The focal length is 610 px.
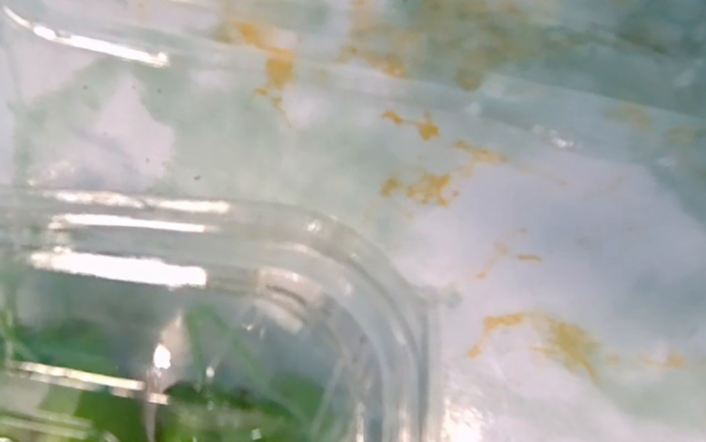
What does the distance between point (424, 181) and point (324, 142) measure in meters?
0.020

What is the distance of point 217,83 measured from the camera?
122mm

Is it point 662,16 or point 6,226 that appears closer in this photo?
point 662,16

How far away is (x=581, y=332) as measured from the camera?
127mm

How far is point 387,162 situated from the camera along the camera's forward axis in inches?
4.83

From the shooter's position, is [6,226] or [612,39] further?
[6,226]

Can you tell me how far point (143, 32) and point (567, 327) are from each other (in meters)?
0.099

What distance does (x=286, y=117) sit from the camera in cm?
12.2

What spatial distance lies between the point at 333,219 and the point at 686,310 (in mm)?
63

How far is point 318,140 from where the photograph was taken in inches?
4.84

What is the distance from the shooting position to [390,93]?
0.119 m

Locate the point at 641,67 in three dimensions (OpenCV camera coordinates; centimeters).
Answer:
(4.4, -2.3, 11.3)

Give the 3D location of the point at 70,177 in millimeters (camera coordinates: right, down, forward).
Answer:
(-66, -10, 133)

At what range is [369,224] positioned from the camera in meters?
0.127

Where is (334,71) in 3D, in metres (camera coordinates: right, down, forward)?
(-0.004, -0.026, 0.119)

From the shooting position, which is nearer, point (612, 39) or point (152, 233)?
point (612, 39)

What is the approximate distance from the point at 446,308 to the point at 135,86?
0.077 metres

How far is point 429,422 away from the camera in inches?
5.40

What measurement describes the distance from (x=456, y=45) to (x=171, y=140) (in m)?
0.058

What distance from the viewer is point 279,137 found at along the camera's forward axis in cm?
12.4
